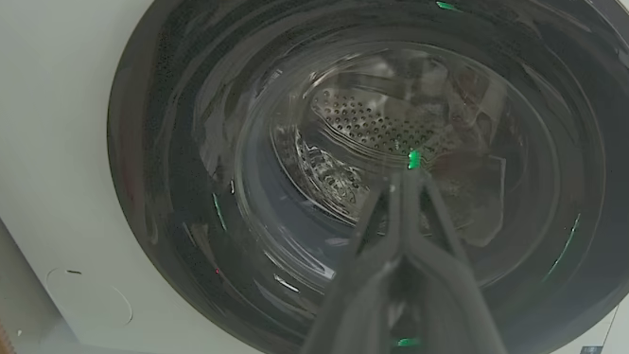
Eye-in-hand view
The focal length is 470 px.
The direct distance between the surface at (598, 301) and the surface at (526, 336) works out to 8.5 cm.
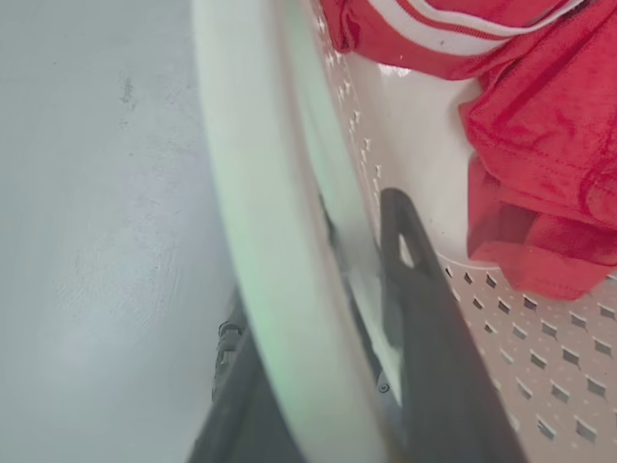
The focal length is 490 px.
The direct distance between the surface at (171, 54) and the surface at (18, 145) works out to 15.5 cm.
